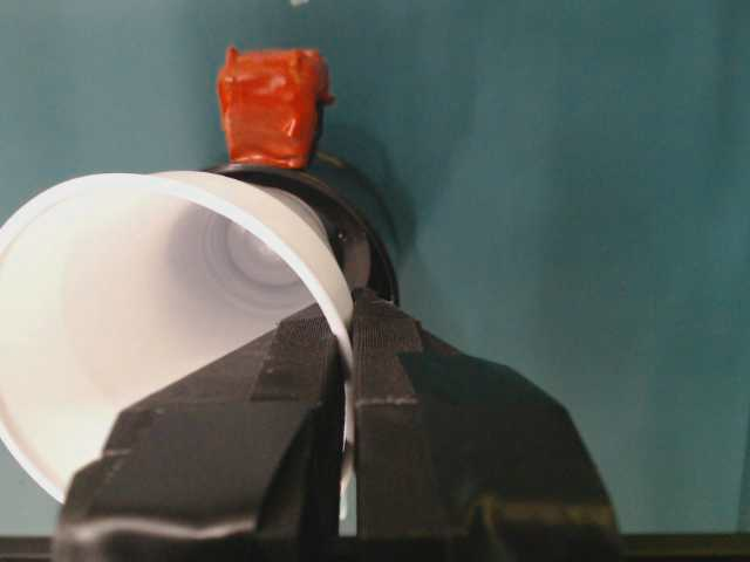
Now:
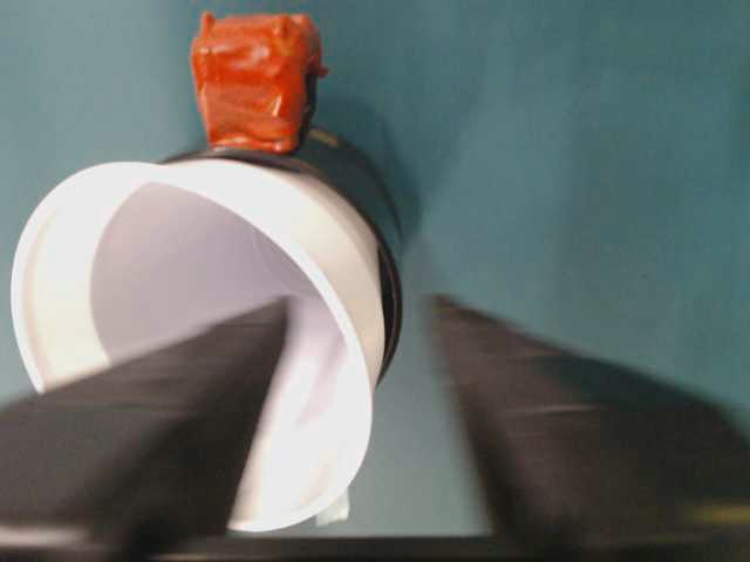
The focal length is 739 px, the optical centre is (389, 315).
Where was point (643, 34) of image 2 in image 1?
[616, 69]
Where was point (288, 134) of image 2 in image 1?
[300, 152]
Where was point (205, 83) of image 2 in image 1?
[229, 107]
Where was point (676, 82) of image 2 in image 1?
[647, 111]
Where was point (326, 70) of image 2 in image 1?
[333, 98]
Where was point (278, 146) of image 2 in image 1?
[291, 163]
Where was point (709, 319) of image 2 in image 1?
[683, 328]
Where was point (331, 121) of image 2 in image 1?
[335, 146]
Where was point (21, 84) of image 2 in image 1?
[56, 112]
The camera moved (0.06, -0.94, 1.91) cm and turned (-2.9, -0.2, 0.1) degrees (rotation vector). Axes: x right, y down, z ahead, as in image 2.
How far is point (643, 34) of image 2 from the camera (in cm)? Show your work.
In image 1: (616, 69)
Lens distortion: small
With the camera's turn undone = (616, 69) rotated by (2.9, 0.2, -0.1) degrees = (623, 26)
Parallax in x = 623 - 643 = -20 px
Pixels from centre = 623 - 389 = 234 px
Depth = (focal length * move right - pixels from centre * move ahead) / parallax = (739 * 0.06 - 234 * 1.91) / (-20) = (44.34 - 446.94) / (-20) = -402.6 / (-20) = 20.1 cm
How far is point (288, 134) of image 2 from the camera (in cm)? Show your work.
In image 1: (300, 152)
Lens distortion: small
With the camera's turn undone = (300, 152) rotated by (2.9, 0.2, -0.1) degrees = (301, 113)
Parallax in y = 113 - 134 = -21 px
Pixels from centre = 113 - 315 = -202 px
Depth = (focal length * move down - pixels from centre * move ahead) / parallax = (739 * (-0.94) - (-202) * 1.91) / (-21) = (-694.66 - (-385.82)) / (-21) = -308.84 / (-21) = 14.7 cm
